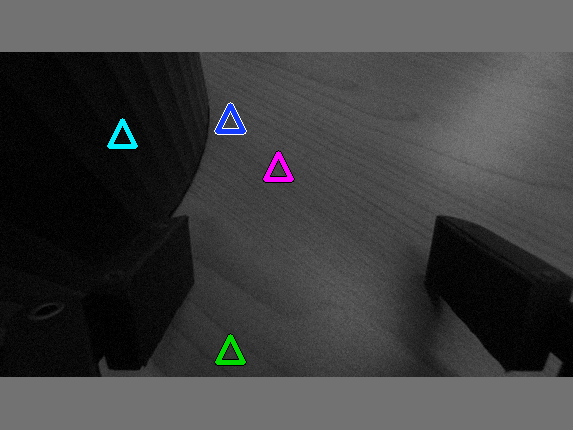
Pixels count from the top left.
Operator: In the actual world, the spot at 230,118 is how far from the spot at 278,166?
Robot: 3.7 centimeters
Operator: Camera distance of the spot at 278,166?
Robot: 12.4 centimeters
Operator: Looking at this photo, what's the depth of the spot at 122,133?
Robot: 7.6 centimeters
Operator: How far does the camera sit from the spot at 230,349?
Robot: 9.1 centimeters
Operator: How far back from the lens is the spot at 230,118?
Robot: 13.8 centimeters
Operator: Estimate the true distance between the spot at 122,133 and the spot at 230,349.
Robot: 6.9 centimeters
